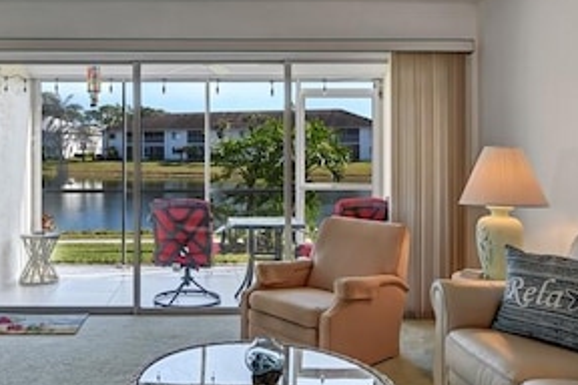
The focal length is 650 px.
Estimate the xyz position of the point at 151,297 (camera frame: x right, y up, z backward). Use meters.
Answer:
(-1.12, -0.84, -5.23)

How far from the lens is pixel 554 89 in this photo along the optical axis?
411cm

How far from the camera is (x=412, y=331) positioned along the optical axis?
16.0ft

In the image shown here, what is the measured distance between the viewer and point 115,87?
5073 millimetres

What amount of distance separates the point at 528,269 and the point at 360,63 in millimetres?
2597

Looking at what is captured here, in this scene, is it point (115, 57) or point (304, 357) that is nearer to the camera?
point (304, 357)

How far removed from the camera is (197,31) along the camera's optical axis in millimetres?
4789

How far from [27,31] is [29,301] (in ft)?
7.10

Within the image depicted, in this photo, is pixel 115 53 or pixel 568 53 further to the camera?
pixel 115 53

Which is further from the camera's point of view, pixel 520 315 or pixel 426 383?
pixel 426 383

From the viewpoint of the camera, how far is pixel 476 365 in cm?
291

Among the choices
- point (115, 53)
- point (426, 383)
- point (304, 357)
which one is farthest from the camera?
point (115, 53)

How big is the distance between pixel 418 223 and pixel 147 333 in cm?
218

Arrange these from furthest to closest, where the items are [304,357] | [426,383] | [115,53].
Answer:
[115,53], [426,383], [304,357]

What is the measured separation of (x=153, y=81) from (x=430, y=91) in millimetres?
2160

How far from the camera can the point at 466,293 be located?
3259 millimetres

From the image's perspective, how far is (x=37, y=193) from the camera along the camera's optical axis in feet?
17.2

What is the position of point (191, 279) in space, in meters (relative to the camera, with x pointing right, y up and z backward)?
(-0.81, -0.70, -5.35)

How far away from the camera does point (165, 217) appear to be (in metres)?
5.07

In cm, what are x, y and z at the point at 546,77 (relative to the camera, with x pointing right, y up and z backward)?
(156, 73, -419)

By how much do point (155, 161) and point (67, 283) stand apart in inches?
51.6

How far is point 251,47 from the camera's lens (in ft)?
15.8

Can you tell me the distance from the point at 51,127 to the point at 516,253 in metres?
3.63
